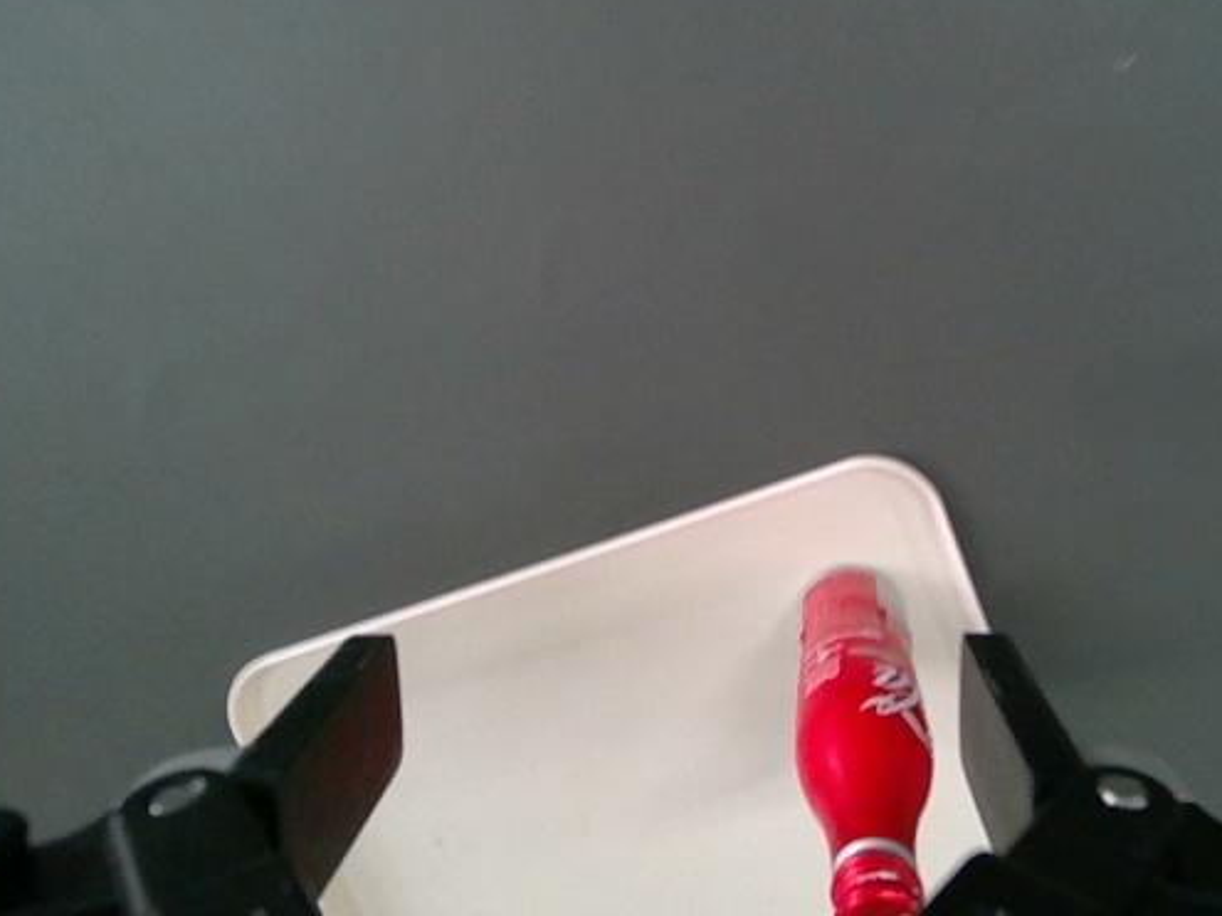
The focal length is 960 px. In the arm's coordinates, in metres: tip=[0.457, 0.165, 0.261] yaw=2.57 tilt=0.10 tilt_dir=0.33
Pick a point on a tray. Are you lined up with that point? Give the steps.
Tray: at (593, 719)
Going straight down, the gripper lands at: (746, 322)
Gap right in the image ≈ -0.076 m
Gap up in the image ≈ -0.192 m
Image right, in the arm's axes = (cos(yaw), sin(yaw)) = (cos(2.57), sin(2.57)) = (-0.841, 0.541)
Image up, in the arm's axes = (-sin(yaw), cos(yaw)) = (-0.541, -0.841)
Move = gap right × image right + gap up × image up = -0.076 × (-0.841, 0.541) + (-0.192) × (-0.541, -0.841) = (0.168, 0.120) m
New position = tip + move = (0.457, 0.165) + (0.168, 0.120) = (0.625, 0.285) m
Distance to move = √(0.168² + 0.120²) = 0.206 m
Lined up (within 0.02 m)? 0.206 ≥ 0.02, so no
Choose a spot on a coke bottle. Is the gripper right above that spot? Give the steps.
Coke bottle: at (860, 744)
Going straight down, the gripper lands at: (746, 322)
Gap right in the image ≈ 0.039 m
Gap up in the image ≈ -0.095 m
Image right, in the arm's axes = (cos(yaw), sin(yaw)) = (cos(2.57), sin(2.57)) = (-0.841, 0.541)
Image up, in the arm's axes = (-sin(yaw), cos(yaw)) = (-0.541, -0.841)
Move = gap right × image right + gap up × image up = 0.039 × (-0.841, 0.541) + (-0.095) × (-0.541, -0.841) = (0.019, 0.101) m
New position = tip + move = (0.457, 0.165) + (0.019, 0.101) = (0.476, 0.266) m
Distance to move = √(0.019² + 0.101²) = 0.103 m
Lined up (within 0.02 m)? 0.103 ≥ 0.02, so no
